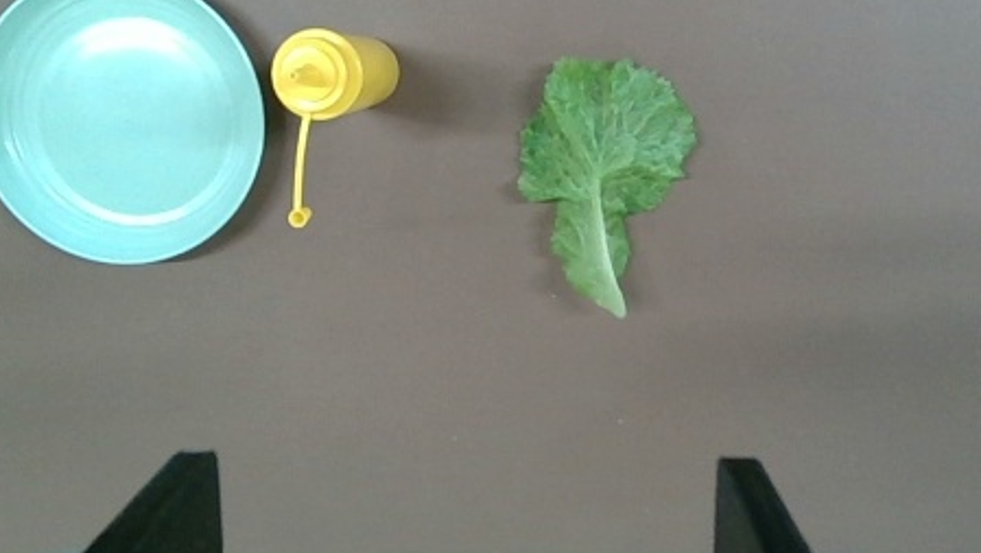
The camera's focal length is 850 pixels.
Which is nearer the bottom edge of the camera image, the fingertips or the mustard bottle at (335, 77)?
The fingertips are nearer the bottom of the camera image than the mustard bottle at (335, 77).
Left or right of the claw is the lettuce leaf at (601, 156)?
Right, that's it.
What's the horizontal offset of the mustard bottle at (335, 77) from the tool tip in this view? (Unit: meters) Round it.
I'd say 0.09 meters left.
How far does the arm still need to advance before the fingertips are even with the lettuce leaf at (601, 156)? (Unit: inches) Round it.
The lettuce leaf at (601, 156): 16 inches.
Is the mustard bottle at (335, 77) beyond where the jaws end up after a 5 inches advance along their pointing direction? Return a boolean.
True
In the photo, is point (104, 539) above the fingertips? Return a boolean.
False.
